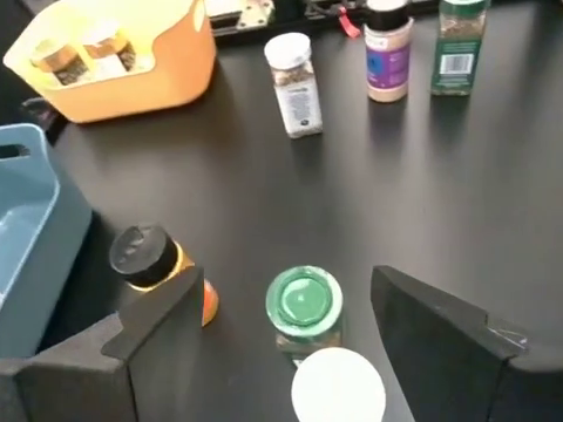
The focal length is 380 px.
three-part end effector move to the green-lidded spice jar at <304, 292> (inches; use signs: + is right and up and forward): (+0.7, -2.5, +3.8)
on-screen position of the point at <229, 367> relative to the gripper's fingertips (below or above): below
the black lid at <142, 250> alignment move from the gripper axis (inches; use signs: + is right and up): (-3.5, -2.4)
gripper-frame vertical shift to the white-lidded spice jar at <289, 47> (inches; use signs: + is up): +3.3
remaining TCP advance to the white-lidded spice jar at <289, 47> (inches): 12.6
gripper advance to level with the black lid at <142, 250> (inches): 5.8
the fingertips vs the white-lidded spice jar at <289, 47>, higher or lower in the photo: lower
